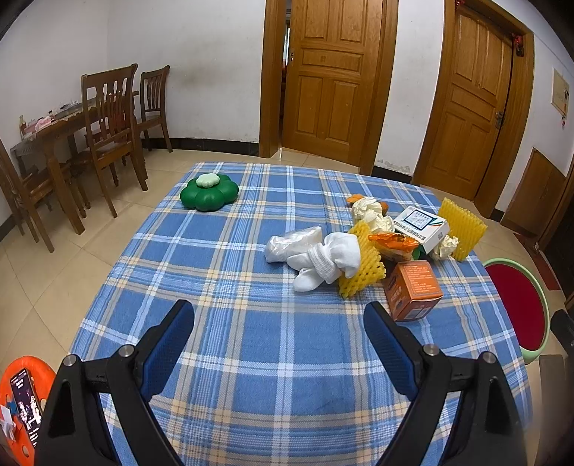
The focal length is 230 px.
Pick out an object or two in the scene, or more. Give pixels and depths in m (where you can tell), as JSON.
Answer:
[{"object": "orange box", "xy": [413, 289], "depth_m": 0.191}, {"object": "clear plastic bag", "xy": [292, 243]}, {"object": "blue plaid table", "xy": [268, 351], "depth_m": 0.183}, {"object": "phone", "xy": [23, 406]}, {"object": "green flower-shaped container", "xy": [208, 192], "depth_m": 0.329}]

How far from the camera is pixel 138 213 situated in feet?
4.229

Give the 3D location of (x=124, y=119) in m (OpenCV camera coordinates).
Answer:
(-1.040, -0.747, 1.071)

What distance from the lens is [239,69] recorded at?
1.488 meters

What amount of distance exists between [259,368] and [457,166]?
2.326 m

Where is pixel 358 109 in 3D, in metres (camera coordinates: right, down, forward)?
(0.602, -1.041, 1.654)

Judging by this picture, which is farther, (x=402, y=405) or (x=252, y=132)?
(x=252, y=132)

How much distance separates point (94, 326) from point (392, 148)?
1925 millimetres

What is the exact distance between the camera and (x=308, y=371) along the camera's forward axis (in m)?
0.170

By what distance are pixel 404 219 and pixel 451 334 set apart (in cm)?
17.7

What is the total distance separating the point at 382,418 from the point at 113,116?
165.3 centimetres

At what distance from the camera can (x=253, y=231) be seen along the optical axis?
0.308m

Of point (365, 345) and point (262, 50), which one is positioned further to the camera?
point (262, 50)

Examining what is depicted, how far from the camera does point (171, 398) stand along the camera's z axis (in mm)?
135

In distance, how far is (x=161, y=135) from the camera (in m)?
2.014

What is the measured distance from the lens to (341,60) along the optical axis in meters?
1.458

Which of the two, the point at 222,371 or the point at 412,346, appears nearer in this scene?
the point at 412,346

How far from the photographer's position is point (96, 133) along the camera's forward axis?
948 mm
